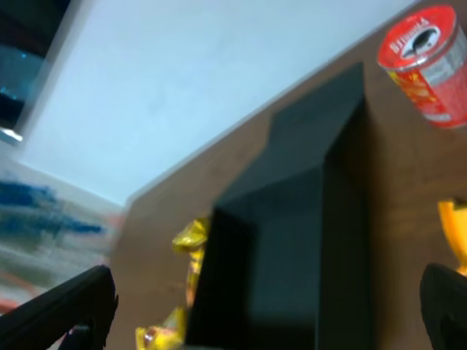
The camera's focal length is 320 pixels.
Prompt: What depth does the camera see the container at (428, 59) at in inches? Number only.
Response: 10.4

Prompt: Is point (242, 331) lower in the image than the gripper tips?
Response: yes

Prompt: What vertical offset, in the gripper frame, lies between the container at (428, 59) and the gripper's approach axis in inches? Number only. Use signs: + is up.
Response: 1.9

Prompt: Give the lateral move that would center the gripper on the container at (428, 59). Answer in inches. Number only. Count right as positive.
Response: 5.4

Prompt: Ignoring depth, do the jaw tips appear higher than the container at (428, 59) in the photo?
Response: no

